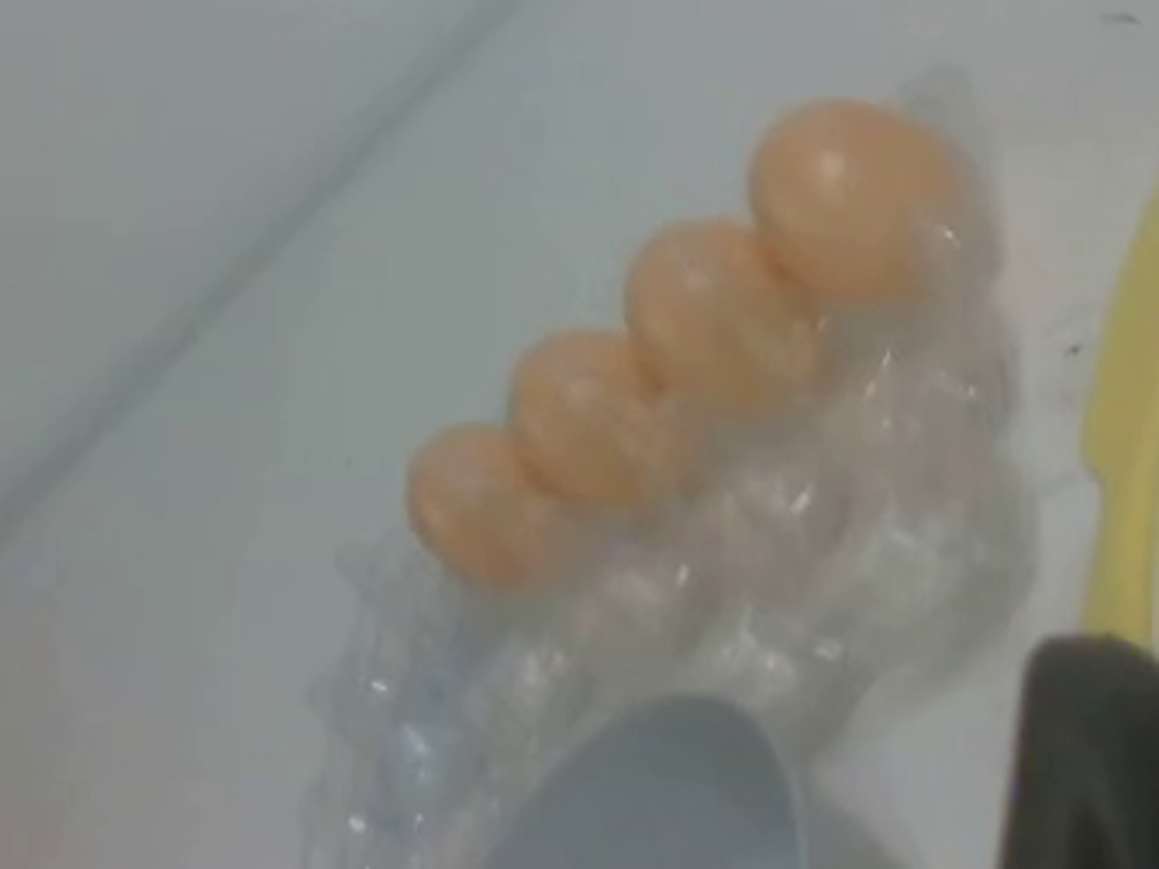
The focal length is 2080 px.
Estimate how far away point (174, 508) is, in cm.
95.4
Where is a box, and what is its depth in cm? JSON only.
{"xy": [732, 574], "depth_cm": 49.3}
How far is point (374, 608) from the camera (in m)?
0.683
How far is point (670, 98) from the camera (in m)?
0.704
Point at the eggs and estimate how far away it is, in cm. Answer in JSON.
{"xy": [853, 194], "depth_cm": 46.1}
